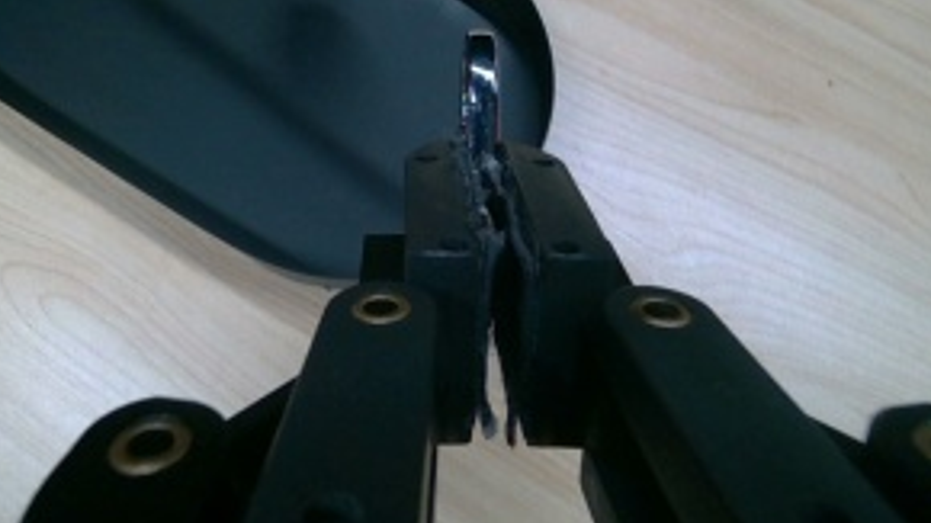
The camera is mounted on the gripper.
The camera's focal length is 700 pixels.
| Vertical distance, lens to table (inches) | 10.7 |
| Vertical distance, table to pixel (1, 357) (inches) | 0.0 |
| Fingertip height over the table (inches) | 6.4 |
